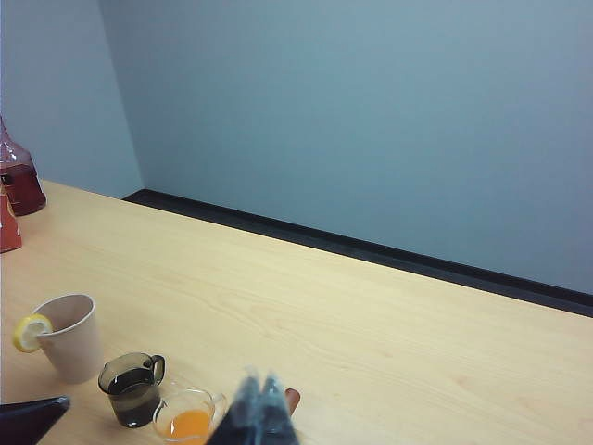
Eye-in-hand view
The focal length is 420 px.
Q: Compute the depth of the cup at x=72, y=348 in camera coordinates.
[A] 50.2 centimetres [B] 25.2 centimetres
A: A
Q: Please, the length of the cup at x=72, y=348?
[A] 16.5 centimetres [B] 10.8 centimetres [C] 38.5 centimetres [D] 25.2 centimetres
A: B
